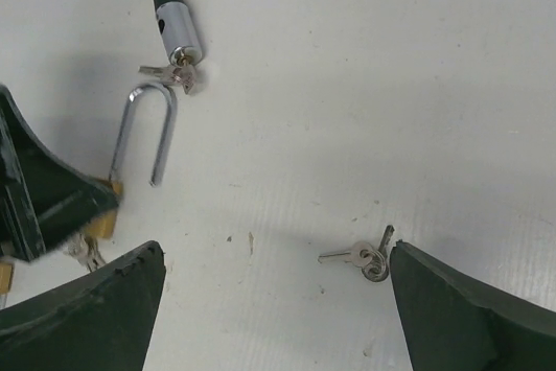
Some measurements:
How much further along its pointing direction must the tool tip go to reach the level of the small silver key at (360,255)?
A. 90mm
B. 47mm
B. 47mm
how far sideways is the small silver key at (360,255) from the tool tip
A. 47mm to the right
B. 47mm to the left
A. 47mm to the right
